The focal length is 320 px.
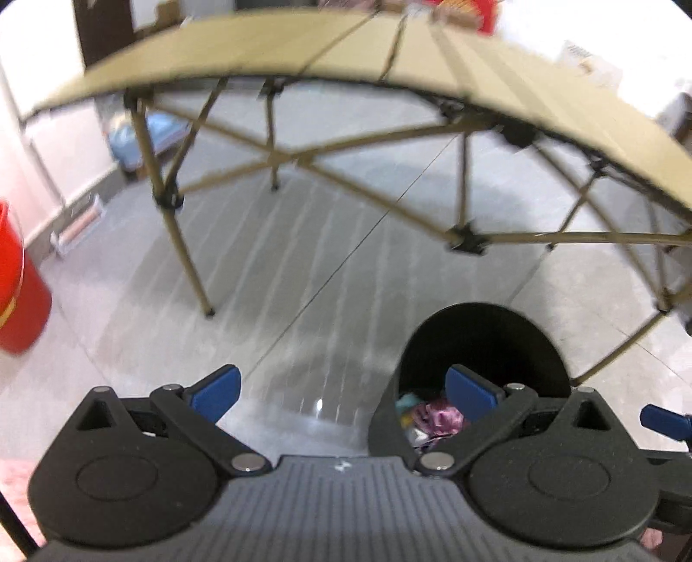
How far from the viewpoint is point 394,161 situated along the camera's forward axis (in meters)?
0.992

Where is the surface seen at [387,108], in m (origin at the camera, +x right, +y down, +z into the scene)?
(0.185, -0.800, 1.263)

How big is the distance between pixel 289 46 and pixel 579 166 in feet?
5.293

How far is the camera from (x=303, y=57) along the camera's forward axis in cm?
20.6

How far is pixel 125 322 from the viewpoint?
59.6cm

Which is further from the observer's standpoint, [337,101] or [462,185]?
[337,101]

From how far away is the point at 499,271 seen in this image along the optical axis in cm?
74.4

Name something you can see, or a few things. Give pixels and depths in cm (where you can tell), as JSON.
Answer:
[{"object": "bin", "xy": [485, 342], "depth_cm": 39.7}, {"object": "red bucket", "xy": [17, 281]}]

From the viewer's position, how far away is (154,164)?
1.091 ft

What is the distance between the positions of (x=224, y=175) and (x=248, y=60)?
16.7 centimetres

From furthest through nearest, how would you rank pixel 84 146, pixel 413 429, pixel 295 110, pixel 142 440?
pixel 295 110
pixel 84 146
pixel 413 429
pixel 142 440

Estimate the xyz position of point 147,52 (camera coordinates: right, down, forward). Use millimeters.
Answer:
(-273, -328, 291)

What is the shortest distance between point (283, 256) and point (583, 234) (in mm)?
597

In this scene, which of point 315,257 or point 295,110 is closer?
point 315,257

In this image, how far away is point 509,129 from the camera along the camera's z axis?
22.9 centimetres

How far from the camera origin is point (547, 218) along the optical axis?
0.903 meters

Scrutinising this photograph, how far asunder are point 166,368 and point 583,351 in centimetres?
93.3

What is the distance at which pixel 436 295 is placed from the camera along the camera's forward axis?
0.690 metres
